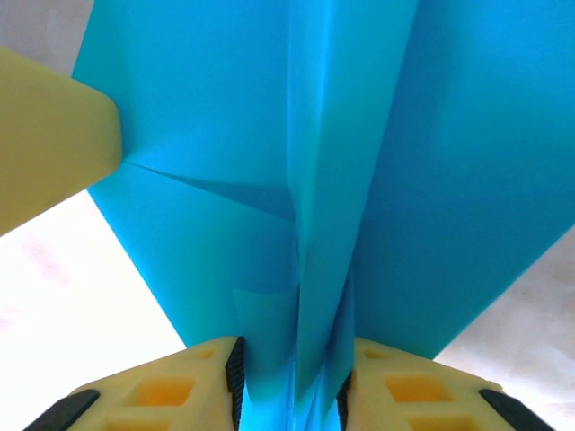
Operator: Find the depth of the point at (174, 376).
A) 71 millimetres
B) 300 millimetres
C) 146 millimetres
Robot: A)
Operator: Estimate depth: the point at (38, 162).
A) 58 millimetres
B) 110 millimetres
C) 30 millimetres
Robot: A)
Operator: farther from camera: the point at (508, 54) than the point at (90, 268)?
A) Yes
B) No
Robot: B)
Operator: please estimate depth for the point at (384, 404)
A) 90 millimetres
B) 60 millimetres
Robot: B)
Operator: what is distance of the point at (322, 65) to the camera
A) 69 millimetres
B) 144 millimetres
C) 300 millimetres
D) 623 millimetres
Robot: A)
